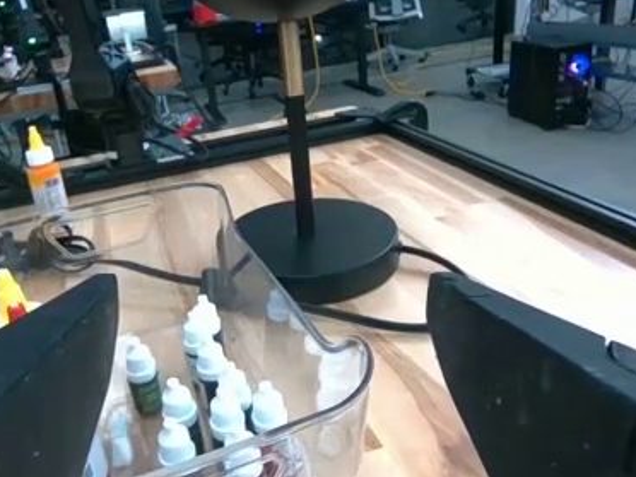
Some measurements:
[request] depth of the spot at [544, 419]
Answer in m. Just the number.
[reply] 0.085
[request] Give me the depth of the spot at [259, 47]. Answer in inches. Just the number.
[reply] 138.4
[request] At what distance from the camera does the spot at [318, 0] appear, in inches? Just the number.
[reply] 14.9
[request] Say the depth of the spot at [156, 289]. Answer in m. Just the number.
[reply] 0.458
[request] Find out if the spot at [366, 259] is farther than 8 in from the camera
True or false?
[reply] True
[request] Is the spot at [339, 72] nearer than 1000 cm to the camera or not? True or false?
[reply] True
